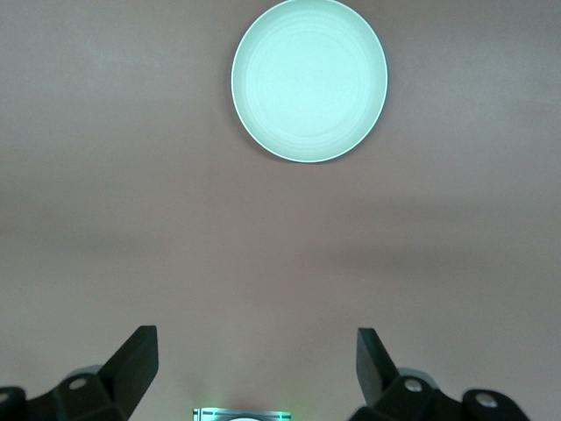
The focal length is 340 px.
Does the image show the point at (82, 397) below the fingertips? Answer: Yes.
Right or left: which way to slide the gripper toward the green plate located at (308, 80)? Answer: Right.
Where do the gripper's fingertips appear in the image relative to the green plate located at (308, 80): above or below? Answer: Below.
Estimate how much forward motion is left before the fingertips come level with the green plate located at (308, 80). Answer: Roughly 36.9 cm.
